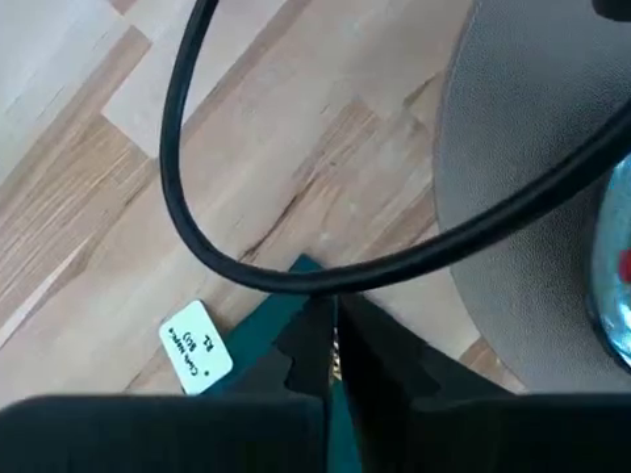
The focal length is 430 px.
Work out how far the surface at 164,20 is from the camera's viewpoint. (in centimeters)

Maybe 24.5 centimeters.

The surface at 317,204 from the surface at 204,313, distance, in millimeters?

98 millimeters

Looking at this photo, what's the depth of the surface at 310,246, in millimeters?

Close to 258 millimeters.

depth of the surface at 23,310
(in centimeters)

About 26.6 centimeters.

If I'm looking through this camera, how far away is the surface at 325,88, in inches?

Roughly 9.7 inches from the viewpoint.

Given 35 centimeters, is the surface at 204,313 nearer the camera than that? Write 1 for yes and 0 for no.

1

